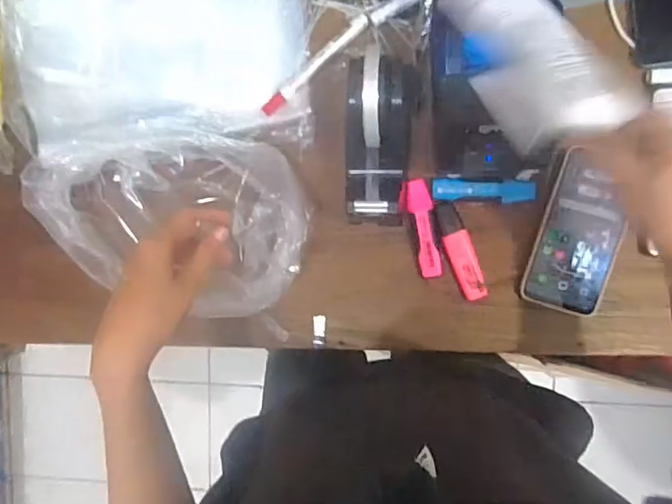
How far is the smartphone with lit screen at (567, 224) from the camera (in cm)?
54.2
